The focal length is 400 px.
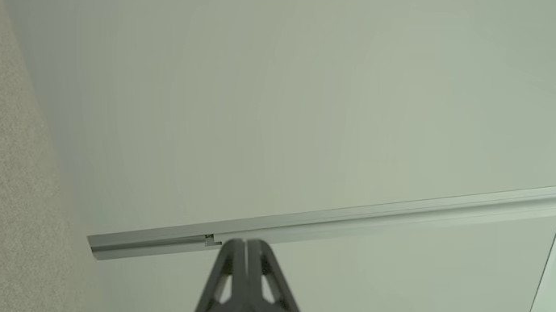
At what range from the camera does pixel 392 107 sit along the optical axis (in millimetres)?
729

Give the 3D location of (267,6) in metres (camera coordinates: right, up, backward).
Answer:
(-0.017, 0.226, -0.650)

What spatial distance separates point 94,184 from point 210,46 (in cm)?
32.1

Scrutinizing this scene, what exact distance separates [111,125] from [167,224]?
215 millimetres

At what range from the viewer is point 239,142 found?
0.720 m

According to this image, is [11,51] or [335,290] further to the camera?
[335,290]

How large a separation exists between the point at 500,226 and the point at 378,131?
38.9 centimetres

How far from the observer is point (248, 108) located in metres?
0.701

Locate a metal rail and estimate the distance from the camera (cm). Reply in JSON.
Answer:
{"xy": [383, 215], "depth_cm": 82.2}

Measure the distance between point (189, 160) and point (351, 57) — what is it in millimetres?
327

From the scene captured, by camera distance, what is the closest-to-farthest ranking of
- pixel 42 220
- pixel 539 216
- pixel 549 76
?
pixel 42 220
pixel 549 76
pixel 539 216

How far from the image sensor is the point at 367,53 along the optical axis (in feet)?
2.269

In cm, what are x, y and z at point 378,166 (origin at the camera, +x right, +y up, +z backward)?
(18.9, -2.2, -77.2)

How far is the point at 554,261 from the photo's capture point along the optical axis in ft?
3.032

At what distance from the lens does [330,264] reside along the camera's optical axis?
854 millimetres

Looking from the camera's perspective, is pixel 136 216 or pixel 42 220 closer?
pixel 42 220

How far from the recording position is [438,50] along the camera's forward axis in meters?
0.697

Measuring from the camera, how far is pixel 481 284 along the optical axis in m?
0.928
